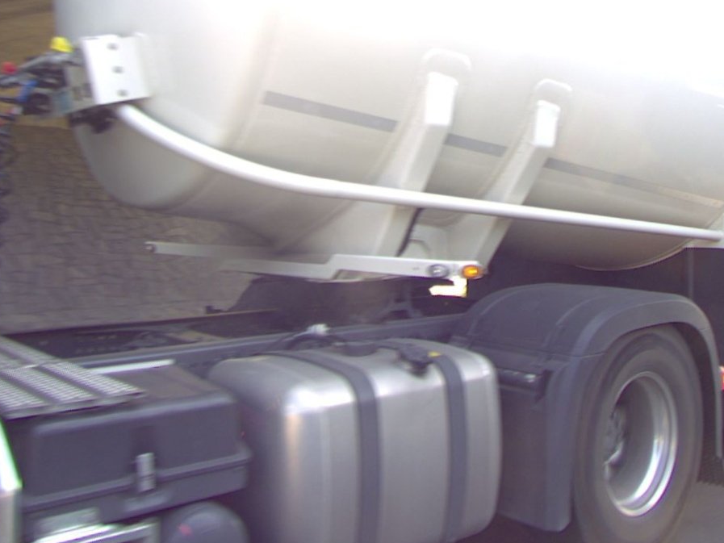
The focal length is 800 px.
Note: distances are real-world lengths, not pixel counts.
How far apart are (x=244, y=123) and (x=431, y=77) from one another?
762 mm

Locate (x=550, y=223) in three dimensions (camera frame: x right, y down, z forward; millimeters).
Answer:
(932, -228, 3930)

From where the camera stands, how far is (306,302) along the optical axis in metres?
4.99

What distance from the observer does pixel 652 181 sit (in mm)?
4140

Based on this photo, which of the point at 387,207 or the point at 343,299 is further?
the point at 343,299

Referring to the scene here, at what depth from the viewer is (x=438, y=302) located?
494cm

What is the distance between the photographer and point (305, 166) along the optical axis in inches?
122

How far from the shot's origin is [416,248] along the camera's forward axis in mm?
3704

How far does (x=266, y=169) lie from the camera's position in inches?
131

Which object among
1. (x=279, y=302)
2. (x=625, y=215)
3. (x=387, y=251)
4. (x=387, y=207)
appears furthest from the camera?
(x=279, y=302)

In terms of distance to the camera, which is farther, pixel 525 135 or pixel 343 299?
pixel 343 299

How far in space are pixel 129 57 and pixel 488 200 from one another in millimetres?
1838

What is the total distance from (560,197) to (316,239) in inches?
51.4

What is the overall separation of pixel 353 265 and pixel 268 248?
0.75m

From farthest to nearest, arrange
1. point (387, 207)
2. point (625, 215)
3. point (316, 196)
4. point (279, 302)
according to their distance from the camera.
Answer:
1. point (279, 302)
2. point (625, 215)
3. point (316, 196)
4. point (387, 207)

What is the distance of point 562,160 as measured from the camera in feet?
12.2

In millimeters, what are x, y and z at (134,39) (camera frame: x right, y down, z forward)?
(-581, -572, 2012)

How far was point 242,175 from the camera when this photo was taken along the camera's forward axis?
11.4ft

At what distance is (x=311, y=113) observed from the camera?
3074mm

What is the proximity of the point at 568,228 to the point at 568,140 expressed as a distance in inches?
29.4

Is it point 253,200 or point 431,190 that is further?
point 253,200

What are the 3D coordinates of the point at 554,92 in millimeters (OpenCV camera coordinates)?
(847, -758, 3477)

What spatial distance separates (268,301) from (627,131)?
8.01ft
